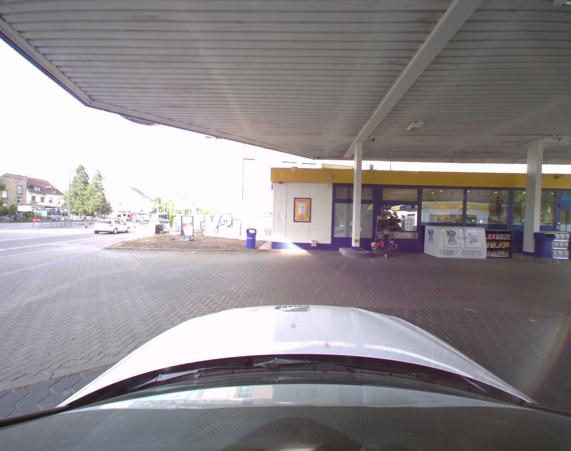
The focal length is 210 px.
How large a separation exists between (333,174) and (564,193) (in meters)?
11.0

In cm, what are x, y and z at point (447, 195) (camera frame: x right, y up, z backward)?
(869, 156, -1172)

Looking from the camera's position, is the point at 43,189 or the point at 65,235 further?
the point at 43,189

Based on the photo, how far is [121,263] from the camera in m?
7.49

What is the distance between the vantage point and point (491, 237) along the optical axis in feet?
28.3

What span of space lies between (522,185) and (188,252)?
1456 centimetres

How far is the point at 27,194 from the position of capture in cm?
6196

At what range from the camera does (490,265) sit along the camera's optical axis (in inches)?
281

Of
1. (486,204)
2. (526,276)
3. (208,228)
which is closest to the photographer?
(526,276)

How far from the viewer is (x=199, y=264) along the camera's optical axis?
7.08 m

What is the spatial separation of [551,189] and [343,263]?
9.84m

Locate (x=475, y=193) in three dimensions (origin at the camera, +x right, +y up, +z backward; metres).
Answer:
(9.27, 1.53, -10.65)

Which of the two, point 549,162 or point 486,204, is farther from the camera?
point 486,204

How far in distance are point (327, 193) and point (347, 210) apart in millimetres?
1165

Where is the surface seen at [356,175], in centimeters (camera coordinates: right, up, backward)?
(261, 187, -835)

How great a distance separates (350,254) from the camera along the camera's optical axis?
7.95m

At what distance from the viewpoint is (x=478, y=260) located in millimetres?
7910

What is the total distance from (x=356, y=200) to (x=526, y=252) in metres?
6.97

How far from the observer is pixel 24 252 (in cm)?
1049

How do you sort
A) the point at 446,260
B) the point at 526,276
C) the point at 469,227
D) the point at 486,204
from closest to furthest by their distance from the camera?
the point at 526,276 → the point at 446,260 → the point at 469,227 → the point at 486,204

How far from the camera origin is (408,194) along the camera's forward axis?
11.8 meters

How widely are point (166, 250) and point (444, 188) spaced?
1270cm
